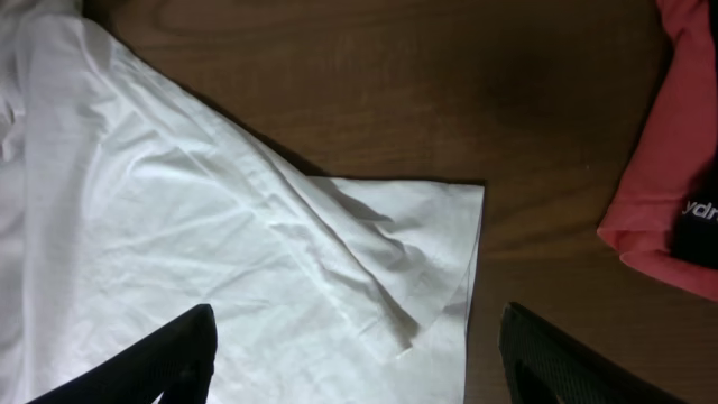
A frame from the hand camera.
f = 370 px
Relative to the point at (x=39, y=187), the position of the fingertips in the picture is lower.
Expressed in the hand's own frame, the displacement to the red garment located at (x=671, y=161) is 7.7 in right, 0.0 in up and 5.6 in forward.
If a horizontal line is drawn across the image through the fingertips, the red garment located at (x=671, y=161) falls above it.
